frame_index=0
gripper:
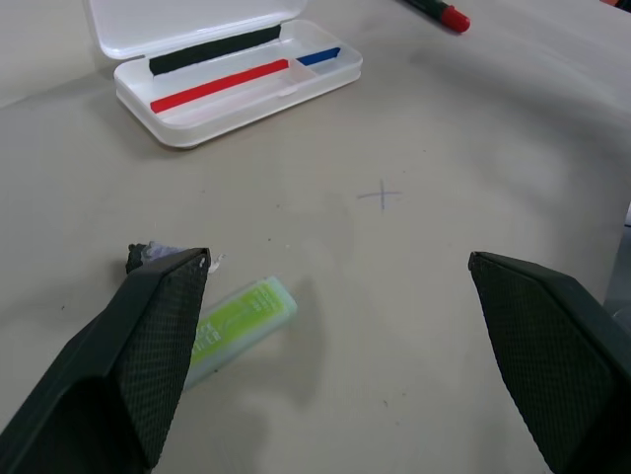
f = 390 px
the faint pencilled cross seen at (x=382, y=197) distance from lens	0.25 m
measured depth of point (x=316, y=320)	0.19 m
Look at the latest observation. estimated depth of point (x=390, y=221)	0.24 m
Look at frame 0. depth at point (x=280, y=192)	0.24 m
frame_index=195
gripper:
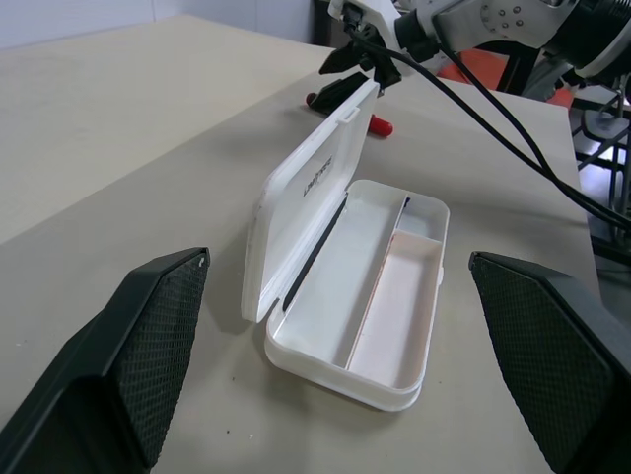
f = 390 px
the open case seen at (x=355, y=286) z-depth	0.26 m
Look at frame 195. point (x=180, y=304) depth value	0.08 m
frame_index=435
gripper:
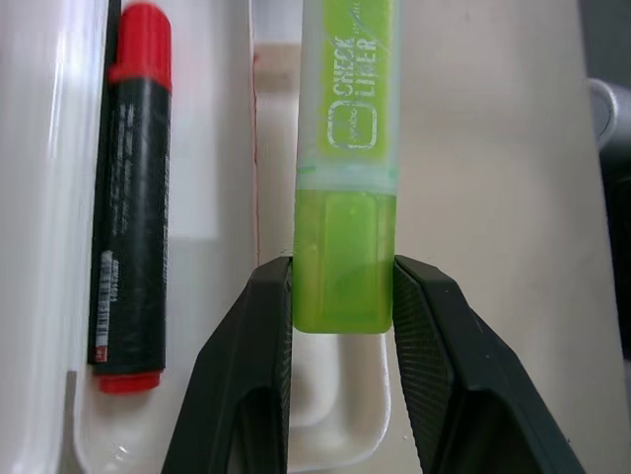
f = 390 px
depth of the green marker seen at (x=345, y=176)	0.09 m
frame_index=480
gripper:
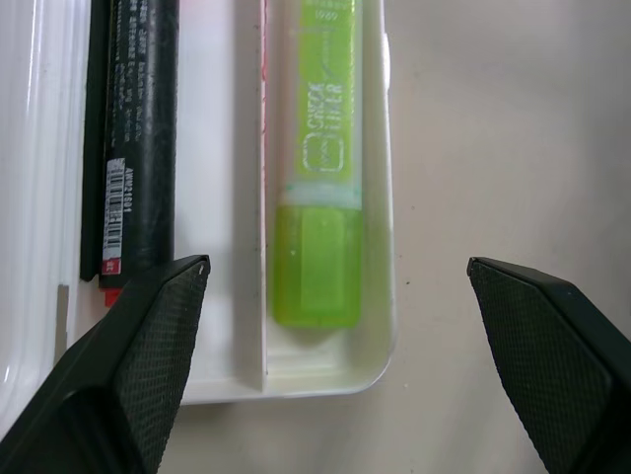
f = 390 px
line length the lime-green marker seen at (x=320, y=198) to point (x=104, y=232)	0.06 m
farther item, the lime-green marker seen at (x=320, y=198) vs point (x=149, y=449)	the lime-green marker seen at (x=320, y=198)
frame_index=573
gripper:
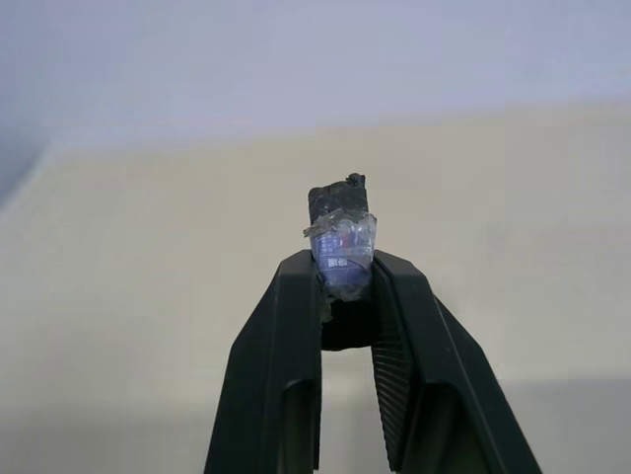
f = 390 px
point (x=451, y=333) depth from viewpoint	0.07 m
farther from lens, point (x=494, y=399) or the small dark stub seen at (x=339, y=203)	the small dark stub seen at (x=339, y=203)
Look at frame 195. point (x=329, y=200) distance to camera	0.30 m
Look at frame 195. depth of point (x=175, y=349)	0.08 m
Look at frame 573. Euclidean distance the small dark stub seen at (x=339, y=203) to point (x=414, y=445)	0.05 m
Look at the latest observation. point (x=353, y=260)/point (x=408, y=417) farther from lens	point (x=353, y=260)
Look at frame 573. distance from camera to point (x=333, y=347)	0.09 m
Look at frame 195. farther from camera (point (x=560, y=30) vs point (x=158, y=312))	point (x=560, y=30)
